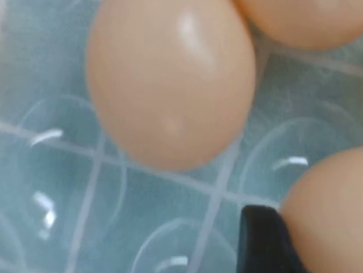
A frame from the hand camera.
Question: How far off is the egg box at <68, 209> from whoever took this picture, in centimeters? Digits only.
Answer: 17.5

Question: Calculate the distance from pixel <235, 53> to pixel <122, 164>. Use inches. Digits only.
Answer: 2.5

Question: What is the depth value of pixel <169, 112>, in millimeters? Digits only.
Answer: 118

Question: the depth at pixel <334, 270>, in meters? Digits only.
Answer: 0.101

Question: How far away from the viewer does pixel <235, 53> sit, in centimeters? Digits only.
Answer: 12.1

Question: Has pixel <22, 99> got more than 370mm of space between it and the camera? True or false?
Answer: false

